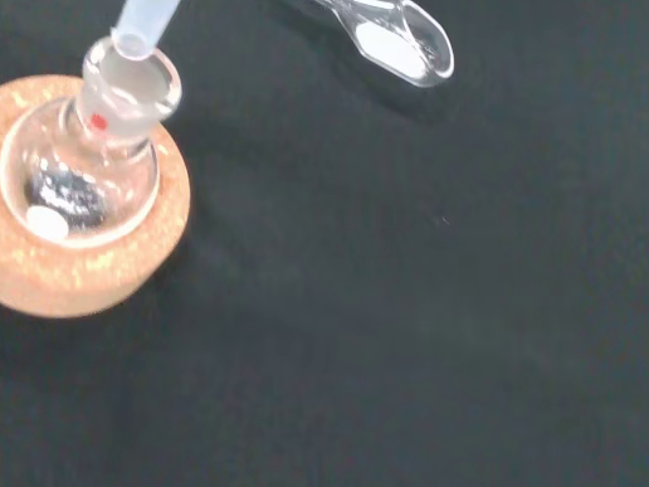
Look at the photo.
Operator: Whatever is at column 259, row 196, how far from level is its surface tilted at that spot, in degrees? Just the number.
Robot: 0
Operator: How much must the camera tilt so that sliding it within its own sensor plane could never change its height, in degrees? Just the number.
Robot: 37
